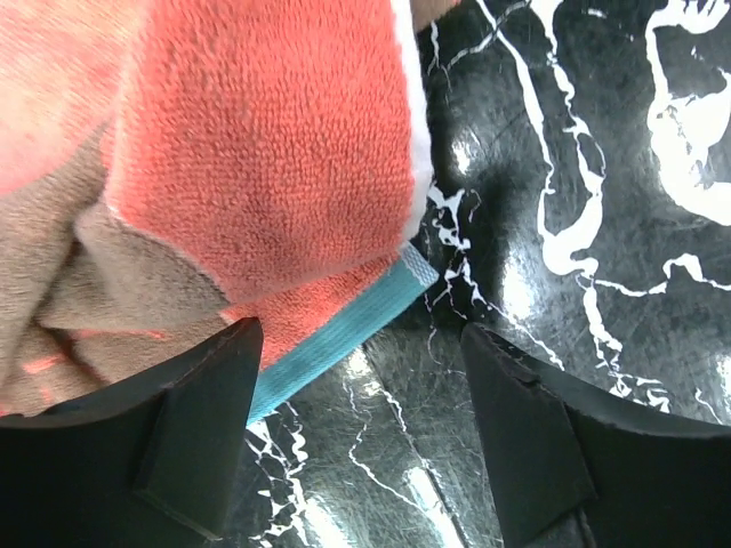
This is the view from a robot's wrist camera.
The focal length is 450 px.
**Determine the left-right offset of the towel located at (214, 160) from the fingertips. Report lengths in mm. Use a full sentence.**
The sideways correction needed to align the end effector with the towel located at (214, 160) is 28 mm to the left.

